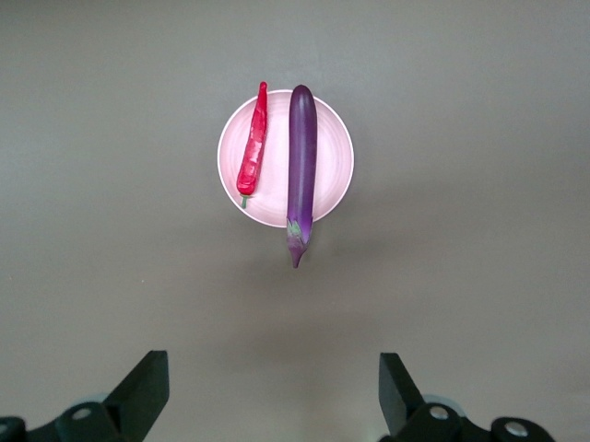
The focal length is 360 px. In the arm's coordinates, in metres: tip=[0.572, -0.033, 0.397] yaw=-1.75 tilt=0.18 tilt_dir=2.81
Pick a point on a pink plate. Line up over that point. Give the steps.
Pink plate: at (267, 204)
Where the gripper would land: (296, 205)
Offset right in the image ≈ -0.047 m
Offset up in the image ≈ -0.012 m
Image right, in the arm's axes = (cos(yaw), sin(yaw)) = (cos(-1.75), sin(-1.75)) = (-0.178, -0.984)
Image up, in the arm's axes = (-sin(yaw), cos(yaw)) = (0.984, -0.178)
Move = offset right · image right + offset up · image up = -0.047 · (-0.178, -0.984) + (-0.012) · (0.984, -0.178) = (-0.003, 0.048) m
New position = tip + move = (0.572, -0.033) + (-0.003, 0.048) = (0.569, 0.015) m
Distance to move = √((-0.003)² + 0.048²) = 0.048 m
Lined up already (within 0.02 m)? 0.048 ≥ 0.02, so no
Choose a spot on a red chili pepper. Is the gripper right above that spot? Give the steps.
Red chili pepper: at (249, 174)
Where the gripper would land: (296, 205)
Offset right in the image ≈ -0.069 m
Offset up in the image ≈ 0.038 m
Image right, in the arm's axes = (cos(yaw), sin(yaw)) = (cos(-1.75), sin(-1.75)) = (-0.178, -0.984)
Image up, in the arm's axes = (-sin(yaw), cos(yaw)) = (0.984, -0.178)
Move = offset right · image right + offset up · image up = -0.069 · (-0.178, -0.984) + 0.038 · (0.984, -0.178) = (0.050, 0.061) m
New position = tip + move = (0.572, -0.033) + (0.050, 0.061) = (0.622, 0.028) m
Distance to move = √(0.050² + 0.061²) = 0.079 m
Lined up (within 0.02 m)? 0.079 ≥ 0.02, so no
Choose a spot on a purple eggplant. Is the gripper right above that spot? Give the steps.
Purple eggplant: at (301, 108)
Where the gripper would land: (296, 205)
Offset right in the image ≈ 0.009 m
Offset up in the image ≈ 0.127 m
Image right, in the arm's axes = (cos(yaw), sin(yaw)) = (cos(-1.75), sin(-1.75)) = (-0.178, -0.984)
Image up, in the arm's axes = (-sin(yaw), cos(yaw)) = (0.984, -0.178)
Move = offset right · image right + offset up · image up = 0.009 · (-0.178, -0.984) + 0.127 · (0.984, -0.178) = (0.123, -0.031) m
New position = tip + move = (0.572, -0.033) + (0.123, -0.031) = (0.695, -0.064) m
Distance to move = √(0.123² + (-0.031)²) = 0.127 m
Lined up (within 0.02 m)? 0.127 ≥ 0.02, so no
